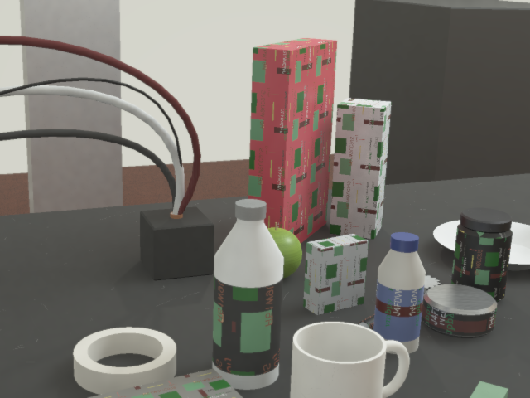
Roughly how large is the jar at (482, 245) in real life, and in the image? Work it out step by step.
True span ~ 10.3 cm
Opposite edges: (477, 288), (487, 208)
Span in the image = sqrt((487 - 477)**2 + (288 - 208)**2) = 81 px
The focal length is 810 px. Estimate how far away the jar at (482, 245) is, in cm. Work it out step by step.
Depth = focal length * true span / span in the image = 810 * 10.3 / 81 = 103.0 cm
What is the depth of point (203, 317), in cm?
95.3
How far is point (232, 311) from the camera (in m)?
0.78
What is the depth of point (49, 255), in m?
1.13
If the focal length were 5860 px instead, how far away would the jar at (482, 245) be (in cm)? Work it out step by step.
Depth = focal length * true span / span in the image = 5860 * 10.3 / 81 = 745.2 cm
